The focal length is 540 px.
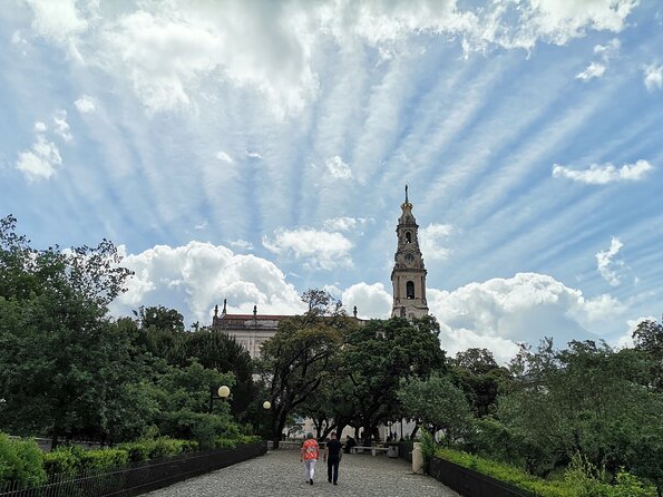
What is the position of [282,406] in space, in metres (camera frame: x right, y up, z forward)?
(-3.78, -12.20, 41.41)

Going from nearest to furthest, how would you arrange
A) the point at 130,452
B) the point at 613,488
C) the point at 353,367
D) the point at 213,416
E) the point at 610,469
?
the point at 613,488 < the point at 130,452 < the point at 610,469 < the point at 213,416 < the point at 353,367

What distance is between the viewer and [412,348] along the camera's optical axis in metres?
37.3

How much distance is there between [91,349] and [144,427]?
4308 millimetres

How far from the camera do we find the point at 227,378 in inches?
895

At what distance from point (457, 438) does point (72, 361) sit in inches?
842

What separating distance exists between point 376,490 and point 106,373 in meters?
8.17

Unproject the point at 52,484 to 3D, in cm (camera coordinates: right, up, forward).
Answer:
(-441, -374, 850)

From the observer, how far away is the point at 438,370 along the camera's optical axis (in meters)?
38.1

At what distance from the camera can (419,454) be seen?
22598 mm

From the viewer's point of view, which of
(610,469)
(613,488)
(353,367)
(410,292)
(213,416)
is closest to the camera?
(613,488)

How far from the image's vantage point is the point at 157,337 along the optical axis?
119 feet

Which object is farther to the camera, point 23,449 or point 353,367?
point 353,367

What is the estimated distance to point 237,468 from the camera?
2133 cm

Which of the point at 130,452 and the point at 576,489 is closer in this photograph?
the point at 576,489

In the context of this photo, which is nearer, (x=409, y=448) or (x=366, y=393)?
(x=409, y=448)

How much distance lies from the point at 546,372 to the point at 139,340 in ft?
86.0

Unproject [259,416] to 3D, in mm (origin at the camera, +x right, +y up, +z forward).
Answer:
(-5522, -12815, 40913)

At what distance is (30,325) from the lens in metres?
13.8

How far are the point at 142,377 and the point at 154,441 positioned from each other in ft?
5.93

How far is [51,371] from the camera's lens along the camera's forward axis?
13.1 metres

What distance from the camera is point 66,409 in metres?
13.3

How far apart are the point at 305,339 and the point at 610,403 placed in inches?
982
